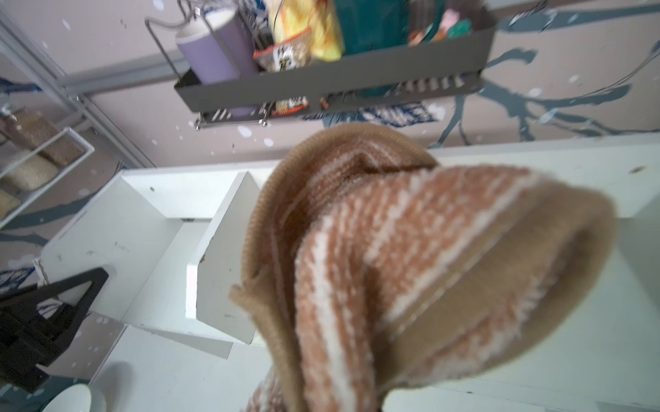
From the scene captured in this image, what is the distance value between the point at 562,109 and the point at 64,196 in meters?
1.058

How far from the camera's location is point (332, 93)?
312 mm

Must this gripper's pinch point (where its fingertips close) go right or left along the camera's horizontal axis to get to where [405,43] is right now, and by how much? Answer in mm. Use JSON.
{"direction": "right", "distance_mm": 82}

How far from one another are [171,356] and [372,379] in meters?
0.640

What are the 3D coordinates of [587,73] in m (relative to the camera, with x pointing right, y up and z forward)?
(0.438, 0.207, 0.392)

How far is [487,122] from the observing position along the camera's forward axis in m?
0.482

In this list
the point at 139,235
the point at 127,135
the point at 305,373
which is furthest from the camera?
the point at 127,135

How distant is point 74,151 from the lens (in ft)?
1.511

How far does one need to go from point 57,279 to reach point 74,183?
44.5cm

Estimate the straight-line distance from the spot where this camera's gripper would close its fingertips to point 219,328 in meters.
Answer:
0.165

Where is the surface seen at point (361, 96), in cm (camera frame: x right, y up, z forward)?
(4.2, 13.3, 30.8)

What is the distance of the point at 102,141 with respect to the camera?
58.9 centimetres

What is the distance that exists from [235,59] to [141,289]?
315mm

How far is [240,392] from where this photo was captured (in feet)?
1.453

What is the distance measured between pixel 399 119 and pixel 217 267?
451mm

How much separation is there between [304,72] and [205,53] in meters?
0.122

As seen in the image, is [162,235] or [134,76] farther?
[134,76]

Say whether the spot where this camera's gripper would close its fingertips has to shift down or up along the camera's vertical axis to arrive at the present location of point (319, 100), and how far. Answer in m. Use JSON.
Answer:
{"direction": "up", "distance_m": 0.179}

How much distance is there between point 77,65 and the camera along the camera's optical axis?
0.488 m

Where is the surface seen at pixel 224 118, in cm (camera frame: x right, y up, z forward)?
(-16.1, 12.2, 35.4)

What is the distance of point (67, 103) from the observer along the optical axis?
511 millimetres

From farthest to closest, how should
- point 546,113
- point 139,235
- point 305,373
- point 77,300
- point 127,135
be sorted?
1. point 127,135
2. point 546,113
3. point 139,235
4. point 77,300
5. point 305,373

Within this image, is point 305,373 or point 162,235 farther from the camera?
point 162,235

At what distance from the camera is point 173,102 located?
1.847 ft

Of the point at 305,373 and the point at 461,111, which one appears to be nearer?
the point at 305,373

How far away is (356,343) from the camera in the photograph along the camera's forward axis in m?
0.063

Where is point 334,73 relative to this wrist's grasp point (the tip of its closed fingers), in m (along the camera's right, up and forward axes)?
(0.004, 0.197, 0.182)
